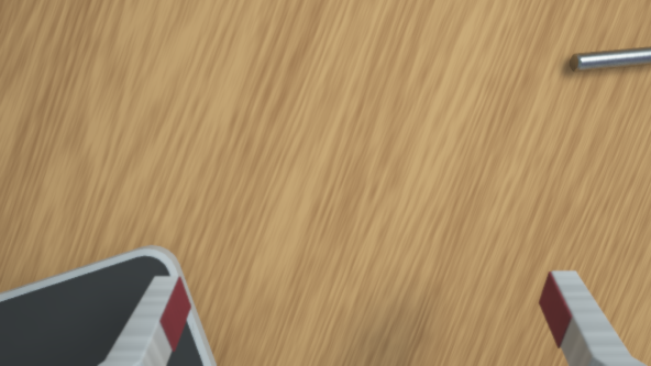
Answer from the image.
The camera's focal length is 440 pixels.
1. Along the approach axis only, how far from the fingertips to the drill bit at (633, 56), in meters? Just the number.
0.080
